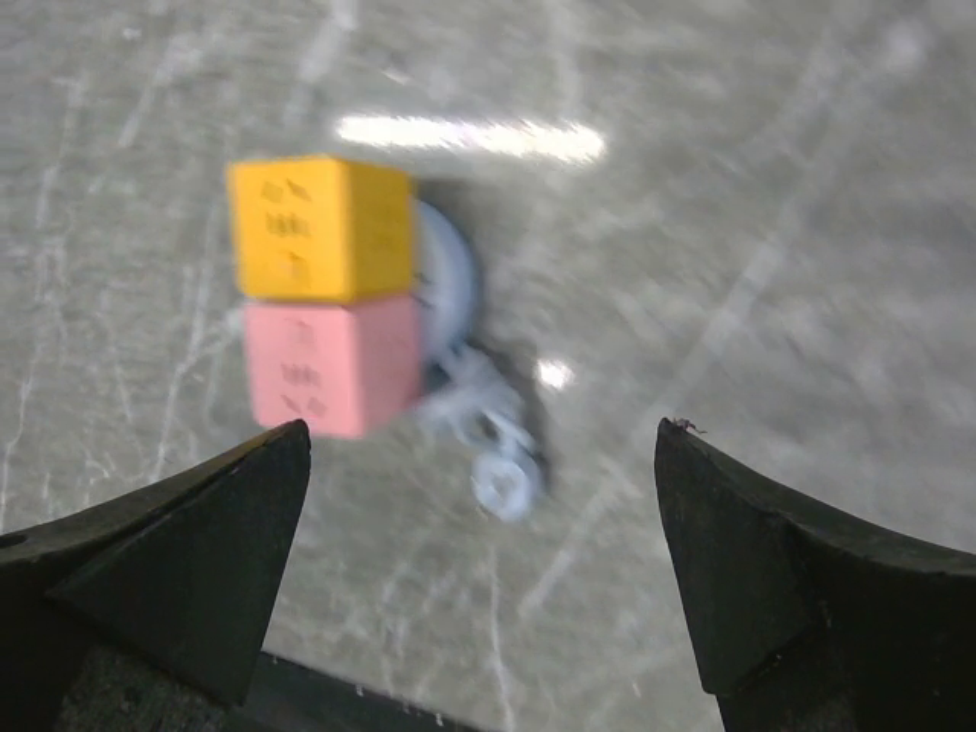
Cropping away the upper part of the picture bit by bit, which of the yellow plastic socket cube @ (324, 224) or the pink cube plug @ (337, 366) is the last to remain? the pink cube plug
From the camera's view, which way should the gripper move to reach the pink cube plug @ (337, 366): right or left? left
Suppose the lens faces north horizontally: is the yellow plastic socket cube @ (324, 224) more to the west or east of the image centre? west
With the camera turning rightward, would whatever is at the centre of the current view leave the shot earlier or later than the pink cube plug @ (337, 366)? later
